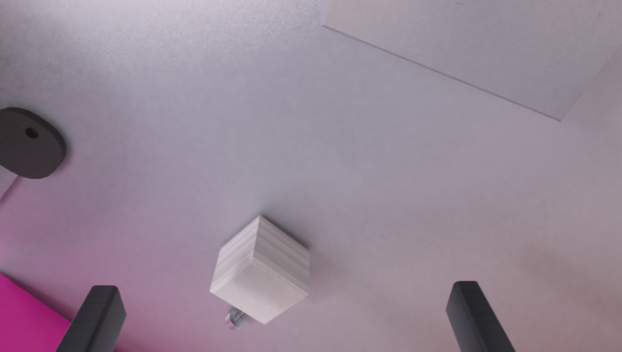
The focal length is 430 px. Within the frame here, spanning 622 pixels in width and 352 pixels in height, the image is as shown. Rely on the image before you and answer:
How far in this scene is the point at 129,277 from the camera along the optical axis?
0.177 m

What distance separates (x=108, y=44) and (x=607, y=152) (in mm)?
160

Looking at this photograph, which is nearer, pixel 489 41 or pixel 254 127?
pixel 489 41

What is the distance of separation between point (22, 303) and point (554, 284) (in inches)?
8.63

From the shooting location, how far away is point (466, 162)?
14.5 centimetres

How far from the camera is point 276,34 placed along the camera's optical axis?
4.79 inches

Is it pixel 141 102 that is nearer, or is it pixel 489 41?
pixel 489 41

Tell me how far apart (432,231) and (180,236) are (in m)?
0.096

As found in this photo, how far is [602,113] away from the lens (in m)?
0.134

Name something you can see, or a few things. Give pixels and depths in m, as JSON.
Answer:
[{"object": "block", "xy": [262, 271], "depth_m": 0.141}, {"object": "bolt", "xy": [235, 320], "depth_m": 0.183}]

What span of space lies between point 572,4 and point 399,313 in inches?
5.61

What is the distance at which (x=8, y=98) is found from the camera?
133 millimetres

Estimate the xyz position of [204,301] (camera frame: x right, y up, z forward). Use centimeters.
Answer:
(-4.6, -5.4, 18.5)

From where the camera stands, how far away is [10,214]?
0.521 feet

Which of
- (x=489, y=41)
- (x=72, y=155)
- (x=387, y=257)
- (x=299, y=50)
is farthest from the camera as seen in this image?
(x=387, y=257)

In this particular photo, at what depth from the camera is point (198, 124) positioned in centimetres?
13.8

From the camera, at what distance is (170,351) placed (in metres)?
0.205

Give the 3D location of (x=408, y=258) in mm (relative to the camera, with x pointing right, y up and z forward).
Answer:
(38, -33, 169)
